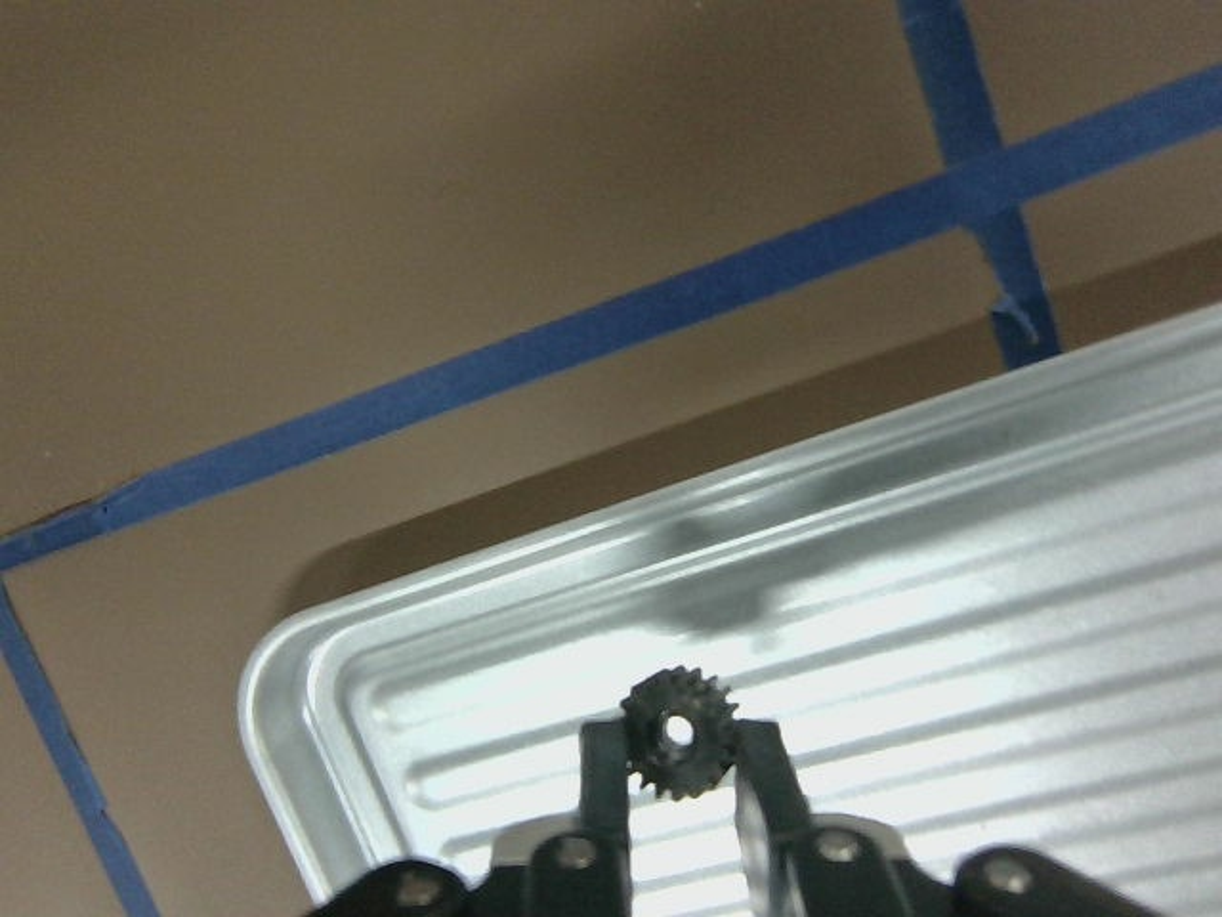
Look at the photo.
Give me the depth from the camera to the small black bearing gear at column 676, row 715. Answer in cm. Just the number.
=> 15
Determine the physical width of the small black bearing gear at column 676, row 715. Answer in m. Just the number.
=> 0.02
